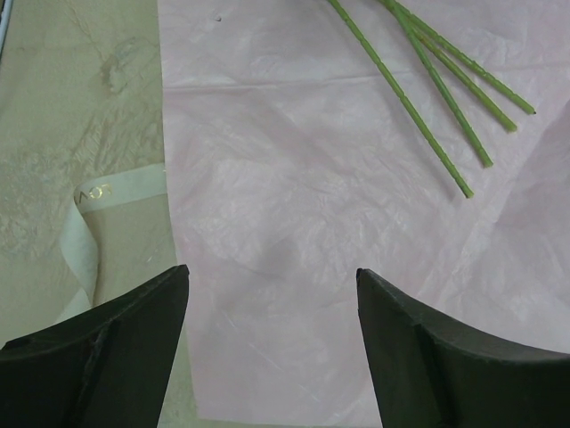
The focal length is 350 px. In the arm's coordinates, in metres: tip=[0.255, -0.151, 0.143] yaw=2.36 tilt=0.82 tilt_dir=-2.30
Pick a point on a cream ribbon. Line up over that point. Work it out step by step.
Cream ribbon: at (85, 232)
Where the gripper would land: (286, 243)
Error right in the picture ≈ -0.153 m
Error up in the picture ≈ 0.009 m
Picture right, in the arm's axes = (cos(yaw), sin(yaw)) = (cos(2.36), sin(2.36)) = (-0.710, 0.704)
Picture up, in the arm's axes = (-sin(yaw), cos(yaw)) = (-0.704, -0.710)
Move = error right × picture right + error up × picture up = -0.153 × (-0.710, 0.704) + 0.009 × (-0.704, -0.710) = (0.102, -0.114) m
New position = tip + move = (0.255, -0.151) + (0.102, -0.114) = (0.357, -0.265) m
Distance to move = √(0.102² + (-0.114)²) = 0.153 m
Lined up already (within 0.02 m)? 0.153 ≥ 0.02, so no
